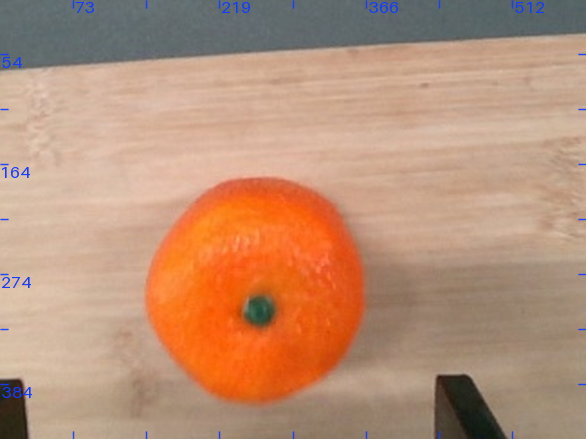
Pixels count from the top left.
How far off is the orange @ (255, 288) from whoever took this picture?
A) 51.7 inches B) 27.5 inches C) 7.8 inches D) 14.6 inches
C
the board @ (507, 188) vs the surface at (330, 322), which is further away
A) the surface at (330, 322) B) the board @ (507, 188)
B
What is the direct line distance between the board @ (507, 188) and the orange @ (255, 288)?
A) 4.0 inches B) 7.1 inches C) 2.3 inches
A
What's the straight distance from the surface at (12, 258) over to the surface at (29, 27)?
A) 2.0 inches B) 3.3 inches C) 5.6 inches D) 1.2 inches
B
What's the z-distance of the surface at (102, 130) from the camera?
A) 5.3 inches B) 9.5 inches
B
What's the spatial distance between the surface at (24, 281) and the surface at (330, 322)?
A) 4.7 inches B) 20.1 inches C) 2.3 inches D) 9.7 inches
A
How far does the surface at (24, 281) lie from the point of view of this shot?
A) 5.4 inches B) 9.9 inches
B
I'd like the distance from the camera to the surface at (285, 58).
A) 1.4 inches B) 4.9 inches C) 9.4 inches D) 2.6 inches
C
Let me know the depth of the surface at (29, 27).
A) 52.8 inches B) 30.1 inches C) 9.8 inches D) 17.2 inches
C
